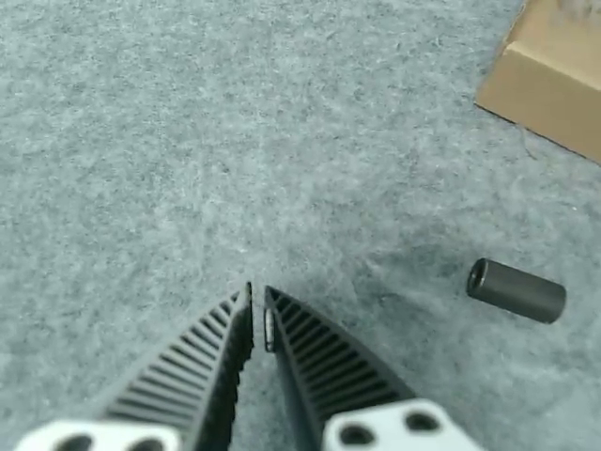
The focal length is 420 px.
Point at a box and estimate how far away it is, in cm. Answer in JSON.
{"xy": [554, 85], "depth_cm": 19.0}
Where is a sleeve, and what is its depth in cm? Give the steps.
Position in the image: (516, 289)
Edge pixels: (509, 310), (523, 271)
Span in the image = sqrt((523 - 509)**2 + (310 - 271)**2) = 41 px
Physical span ~ 1.7 cm
Depth = focal length * physical span / span in the image = 420 * 1.7 / 41 = 17.4 cm
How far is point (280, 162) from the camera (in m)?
0.196
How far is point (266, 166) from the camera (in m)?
0.194
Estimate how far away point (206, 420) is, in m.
0.080
